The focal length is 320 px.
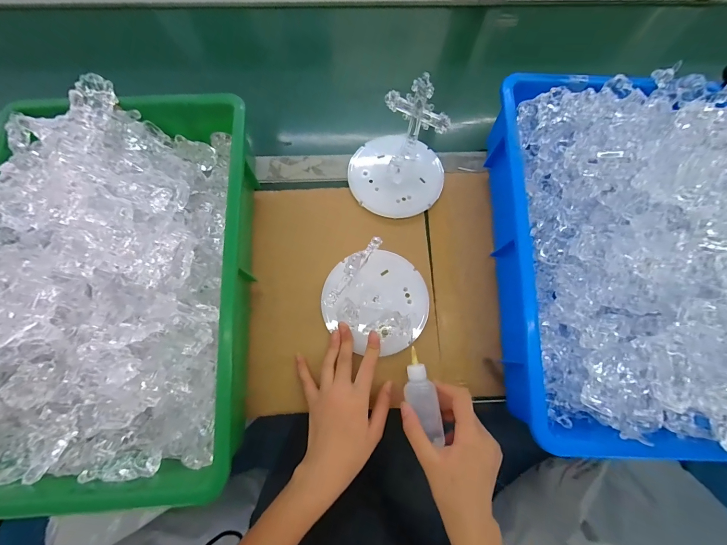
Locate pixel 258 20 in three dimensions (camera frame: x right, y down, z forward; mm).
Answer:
(-316, -756, 946)

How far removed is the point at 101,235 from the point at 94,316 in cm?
8.1

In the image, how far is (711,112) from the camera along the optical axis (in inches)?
12.36

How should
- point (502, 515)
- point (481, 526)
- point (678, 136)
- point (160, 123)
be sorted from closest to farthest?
point (481, 526)
point (678, 136)
point (160, 123)
point (502, 515)

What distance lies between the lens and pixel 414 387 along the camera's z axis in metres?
0.33

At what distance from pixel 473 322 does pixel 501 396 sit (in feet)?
0.29

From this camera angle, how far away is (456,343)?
0.39m

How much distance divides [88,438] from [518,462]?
3.361ft

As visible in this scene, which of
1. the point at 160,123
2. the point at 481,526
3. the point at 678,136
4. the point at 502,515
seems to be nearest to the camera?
the point at 481,526

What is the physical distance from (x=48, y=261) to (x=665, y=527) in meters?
1.11

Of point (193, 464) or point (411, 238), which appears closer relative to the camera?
point (193, 464)

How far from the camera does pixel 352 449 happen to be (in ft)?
1.03

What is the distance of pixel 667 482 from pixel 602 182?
68.3 centimetres

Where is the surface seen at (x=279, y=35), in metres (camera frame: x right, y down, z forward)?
(-0.271, -0.765, 1.015)

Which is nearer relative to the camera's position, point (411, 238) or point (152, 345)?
point (152, 345)

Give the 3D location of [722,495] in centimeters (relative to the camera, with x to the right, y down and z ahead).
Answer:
(70.4, 43.7, 61.7)

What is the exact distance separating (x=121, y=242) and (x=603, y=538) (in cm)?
116.5

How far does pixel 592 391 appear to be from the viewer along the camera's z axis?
0.30m

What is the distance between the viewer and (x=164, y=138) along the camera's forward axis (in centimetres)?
39.9

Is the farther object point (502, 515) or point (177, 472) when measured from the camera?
point (502, 515)

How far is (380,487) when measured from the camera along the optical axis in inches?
17.30

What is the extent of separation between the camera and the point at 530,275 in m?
0.32

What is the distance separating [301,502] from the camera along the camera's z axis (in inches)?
11.86
